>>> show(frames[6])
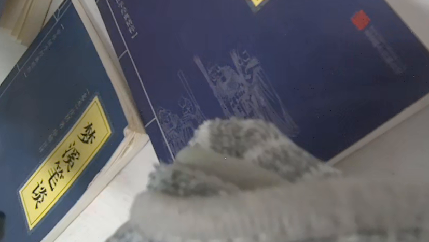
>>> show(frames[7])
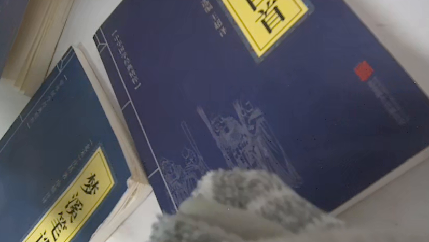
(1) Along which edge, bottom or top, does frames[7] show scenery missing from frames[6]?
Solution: top
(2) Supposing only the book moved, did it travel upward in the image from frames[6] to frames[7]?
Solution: no
